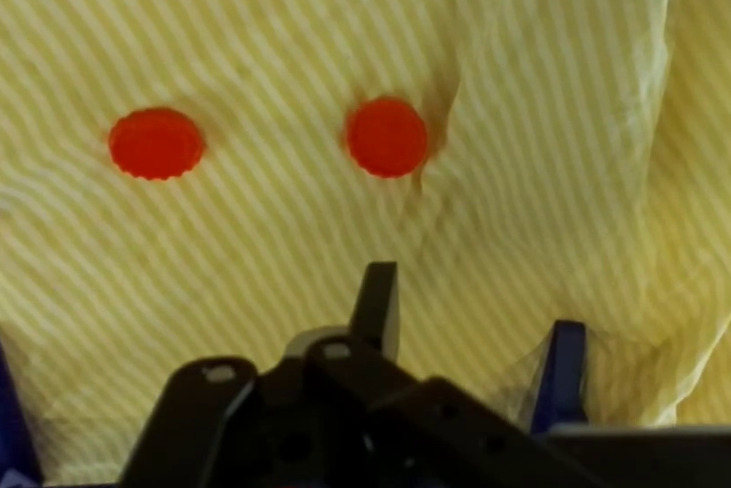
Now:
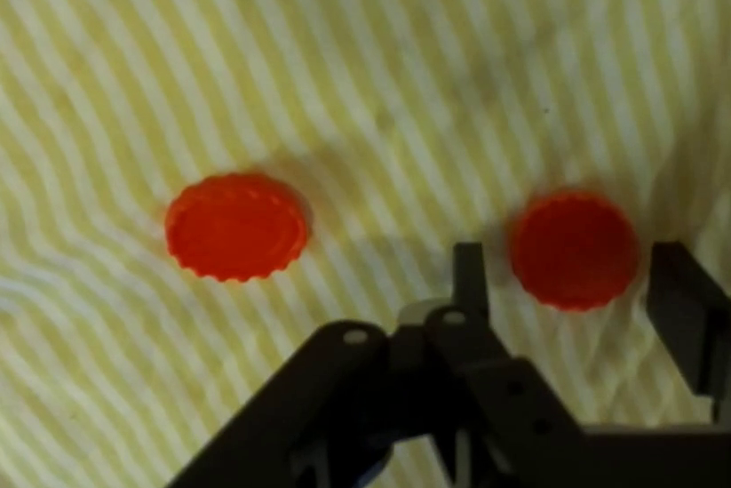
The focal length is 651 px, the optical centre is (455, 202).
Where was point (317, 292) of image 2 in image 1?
[215, 184]
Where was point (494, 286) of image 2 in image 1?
[332, 175]
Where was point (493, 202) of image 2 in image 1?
[322, 116]
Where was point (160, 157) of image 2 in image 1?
[100, 101]
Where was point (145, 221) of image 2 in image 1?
[95, 143]
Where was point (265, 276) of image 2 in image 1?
[178, 175]
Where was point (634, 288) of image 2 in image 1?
[422, 164]
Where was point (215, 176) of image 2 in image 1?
[137, 111]
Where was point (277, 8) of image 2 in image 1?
[165, 2]
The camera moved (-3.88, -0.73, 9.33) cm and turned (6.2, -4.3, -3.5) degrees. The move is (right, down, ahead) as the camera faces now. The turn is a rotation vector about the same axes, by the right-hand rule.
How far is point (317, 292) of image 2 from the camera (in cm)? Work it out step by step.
Match in image 1: (215, 184)
Lens distortion: small
Corrected for the turn = (215, 184) rotated by (-6.2, 4.3, 3.5) degrees = (268, 241)
Disparity in y = 241 - 292 = -51 px
Pixels from centre = 241 - 202 = 39 px
Depth = (focal length * move down - pixels from centre * move ahead) / disparity = (651 * (-0.73) - 39 * 9.33) / (-51) = (-475.23 - 363.87) / (-51) = -839.1 / (-51) = 16.5 cm
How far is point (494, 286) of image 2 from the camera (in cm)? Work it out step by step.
Match in image 1: (332, 175)
Lens distortion: small
Corrected for the turn = (332, 175) rotated by (-6.2, 4.3, 3.5) degrees = (382, 240)
Disparity in x = 382 - 494 = -112 px
Pixels from centre = 382 - 455 = -73 px
Depth = (focal length * move right - pixels from centre * move ahead) / disparity = (651 * (-3.88) - (-73) * 9.33) / (-112) = (-2525.88 - (-681.09)) / (-112) = -1844.79 / (-112) = 16.5 cm
